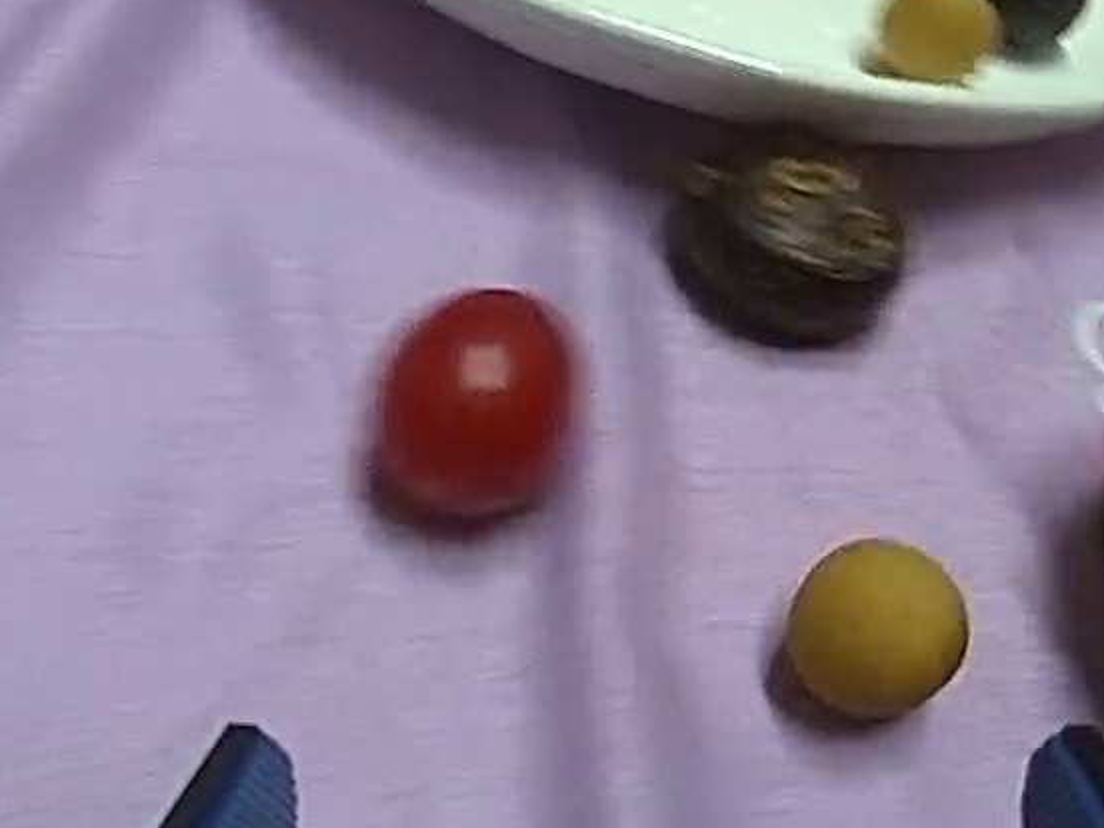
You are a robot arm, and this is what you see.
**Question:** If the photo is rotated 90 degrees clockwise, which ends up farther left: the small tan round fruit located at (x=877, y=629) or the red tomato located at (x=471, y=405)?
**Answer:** the small tan round fruit

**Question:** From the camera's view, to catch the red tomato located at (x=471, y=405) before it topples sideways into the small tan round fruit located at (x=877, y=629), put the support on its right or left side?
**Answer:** right

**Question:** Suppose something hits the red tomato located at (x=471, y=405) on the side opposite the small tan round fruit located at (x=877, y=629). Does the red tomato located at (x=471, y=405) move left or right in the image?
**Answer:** right

